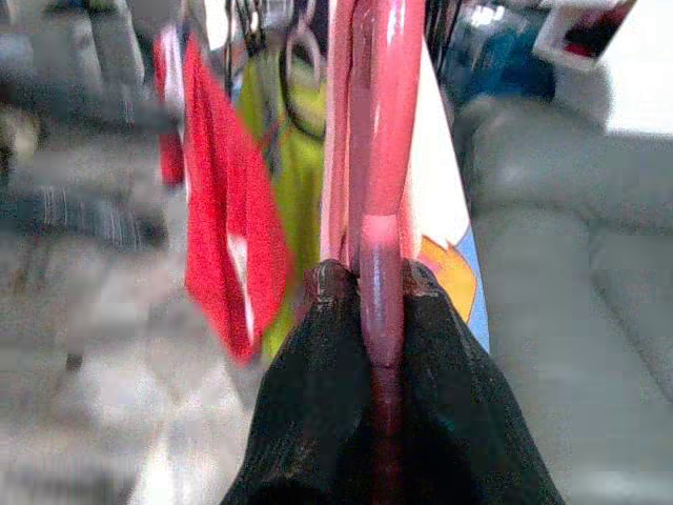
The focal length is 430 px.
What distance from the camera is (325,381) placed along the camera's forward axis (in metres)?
0.058

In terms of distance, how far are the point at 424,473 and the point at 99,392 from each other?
1.065 metres

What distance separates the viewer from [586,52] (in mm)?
846

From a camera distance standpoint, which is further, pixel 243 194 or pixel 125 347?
pixel 125 347

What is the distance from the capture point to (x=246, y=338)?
767 millimetres

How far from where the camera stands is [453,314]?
69mm

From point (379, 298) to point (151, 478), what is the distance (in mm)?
916

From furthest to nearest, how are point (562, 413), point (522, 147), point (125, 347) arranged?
point (125, 347) → point (522, 147) → point (562, 413)

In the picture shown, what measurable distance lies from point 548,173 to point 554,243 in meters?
0.139

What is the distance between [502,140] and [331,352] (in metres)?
0.846

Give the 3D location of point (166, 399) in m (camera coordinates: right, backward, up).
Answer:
(-0.368, -0.921, -0.330)

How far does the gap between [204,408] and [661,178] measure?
101.8 centimetres

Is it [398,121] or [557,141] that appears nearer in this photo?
[398,121]

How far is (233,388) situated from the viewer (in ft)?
3.089

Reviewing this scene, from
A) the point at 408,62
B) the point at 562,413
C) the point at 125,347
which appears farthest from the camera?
the point at 125,347

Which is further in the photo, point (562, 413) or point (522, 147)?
point (522, 147)

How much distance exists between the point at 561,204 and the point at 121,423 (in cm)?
98.9

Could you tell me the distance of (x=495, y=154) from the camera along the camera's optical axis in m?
0.805

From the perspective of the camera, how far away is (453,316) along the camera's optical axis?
6.9 centimetres

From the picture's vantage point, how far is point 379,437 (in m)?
0.064

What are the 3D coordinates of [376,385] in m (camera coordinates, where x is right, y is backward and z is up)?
(0.006, -0.065, -0.021)

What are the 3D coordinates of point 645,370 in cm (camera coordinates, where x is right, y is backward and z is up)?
(39.7, -53.6, -15.6)

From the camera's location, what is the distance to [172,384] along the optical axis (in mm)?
950
